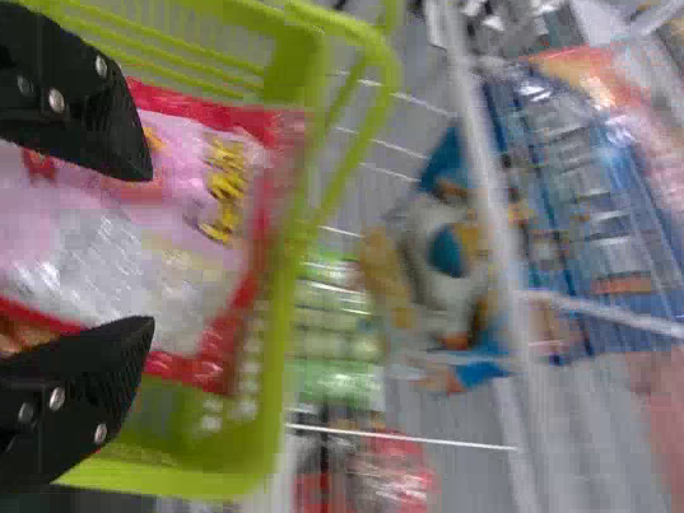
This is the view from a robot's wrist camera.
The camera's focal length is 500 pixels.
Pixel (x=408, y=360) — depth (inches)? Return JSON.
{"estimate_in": 18.5}
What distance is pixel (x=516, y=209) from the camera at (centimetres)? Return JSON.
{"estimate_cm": 41.0}
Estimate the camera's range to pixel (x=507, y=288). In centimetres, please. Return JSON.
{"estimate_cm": 21.2}
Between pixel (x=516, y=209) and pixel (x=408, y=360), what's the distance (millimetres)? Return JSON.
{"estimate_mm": 168}
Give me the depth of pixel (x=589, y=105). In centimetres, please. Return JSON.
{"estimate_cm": 41.1}
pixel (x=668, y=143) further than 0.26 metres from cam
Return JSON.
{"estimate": true}
